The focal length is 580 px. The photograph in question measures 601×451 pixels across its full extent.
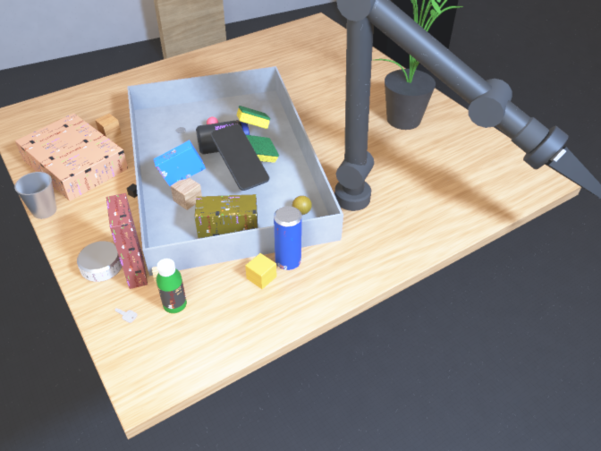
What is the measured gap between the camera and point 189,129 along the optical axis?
149.9 cm

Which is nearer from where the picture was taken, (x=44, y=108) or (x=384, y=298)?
(x=384, y=298)

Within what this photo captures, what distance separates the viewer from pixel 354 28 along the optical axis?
1.013 meters

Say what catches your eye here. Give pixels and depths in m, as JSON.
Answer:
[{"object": "block", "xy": [186, 192], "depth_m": 1.256}, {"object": "can", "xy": [99, 261], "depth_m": 1.133}, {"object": "cube", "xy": [108, 126], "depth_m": 1.450}, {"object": "phone", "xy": [240, 157], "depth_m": 1.312}]

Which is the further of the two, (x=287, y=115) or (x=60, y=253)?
(x=287, y=115)

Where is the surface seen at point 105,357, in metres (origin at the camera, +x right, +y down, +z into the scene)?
(-0.346, 0.234, 1.021)

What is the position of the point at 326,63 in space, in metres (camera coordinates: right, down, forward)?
(0.078, -0.486, 1.744)

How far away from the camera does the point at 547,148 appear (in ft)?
3.303

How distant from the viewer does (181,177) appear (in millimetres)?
1283

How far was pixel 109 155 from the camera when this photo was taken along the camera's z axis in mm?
1331

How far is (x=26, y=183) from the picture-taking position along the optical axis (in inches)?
49.28

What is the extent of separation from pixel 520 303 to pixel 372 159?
118.0 centimetres

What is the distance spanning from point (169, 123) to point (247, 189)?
373mm

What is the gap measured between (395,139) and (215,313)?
67.8cm

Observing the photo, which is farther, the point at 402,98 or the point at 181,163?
the point at 402,98

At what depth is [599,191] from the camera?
3.354 feet

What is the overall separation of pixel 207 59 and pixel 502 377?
138.6 cm

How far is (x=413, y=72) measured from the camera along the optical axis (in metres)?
1.429
